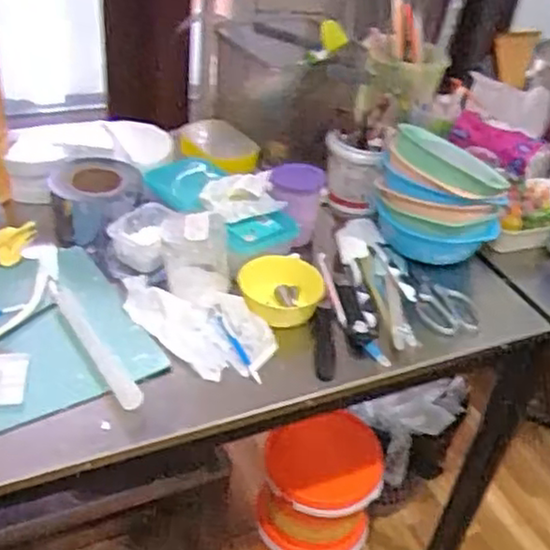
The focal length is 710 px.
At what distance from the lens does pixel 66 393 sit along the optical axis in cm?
81.1

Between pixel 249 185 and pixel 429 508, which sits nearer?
pixel 249 185

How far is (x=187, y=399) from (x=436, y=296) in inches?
16.08

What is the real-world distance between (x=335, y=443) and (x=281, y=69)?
25.88 inches

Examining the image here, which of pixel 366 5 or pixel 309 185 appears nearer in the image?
pixel 309 185

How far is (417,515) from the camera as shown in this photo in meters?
1.579

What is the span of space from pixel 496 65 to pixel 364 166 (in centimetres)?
51.6

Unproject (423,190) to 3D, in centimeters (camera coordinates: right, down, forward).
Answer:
(21.7, -12.3, 103.8)

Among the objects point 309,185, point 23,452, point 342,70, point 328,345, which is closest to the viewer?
point 23,452

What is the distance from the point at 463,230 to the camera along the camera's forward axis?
1.026 m

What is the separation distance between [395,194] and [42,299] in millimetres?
513

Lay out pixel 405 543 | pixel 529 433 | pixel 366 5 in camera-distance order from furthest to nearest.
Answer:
1. pixel 366 5
2. pixel 529 433
3. pixel 405 543

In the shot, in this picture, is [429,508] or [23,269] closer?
[23,269]

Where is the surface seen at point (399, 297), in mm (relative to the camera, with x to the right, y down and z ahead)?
(178, 32, 1011)

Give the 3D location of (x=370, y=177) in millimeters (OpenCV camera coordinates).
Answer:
(152, -155, 1126)

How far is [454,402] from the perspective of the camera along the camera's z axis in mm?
1408

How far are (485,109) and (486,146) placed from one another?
0.071 m

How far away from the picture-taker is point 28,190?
1.091 meters

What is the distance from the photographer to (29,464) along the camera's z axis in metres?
0.747

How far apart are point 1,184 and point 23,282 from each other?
0.665 ft

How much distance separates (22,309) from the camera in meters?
0.921

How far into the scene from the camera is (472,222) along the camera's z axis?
40.04 inches

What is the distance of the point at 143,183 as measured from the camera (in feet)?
3.544
